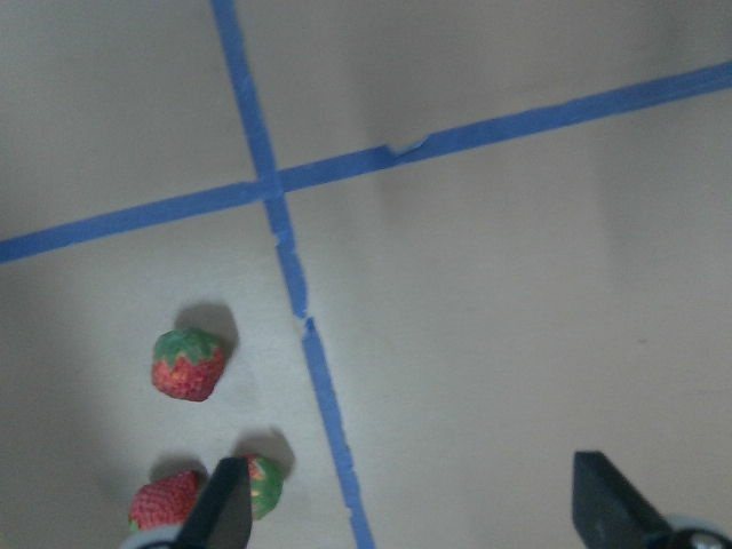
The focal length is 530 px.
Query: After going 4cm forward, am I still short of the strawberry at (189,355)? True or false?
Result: True.
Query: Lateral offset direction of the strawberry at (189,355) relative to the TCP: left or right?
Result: left
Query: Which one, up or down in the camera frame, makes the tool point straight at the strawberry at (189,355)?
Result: up
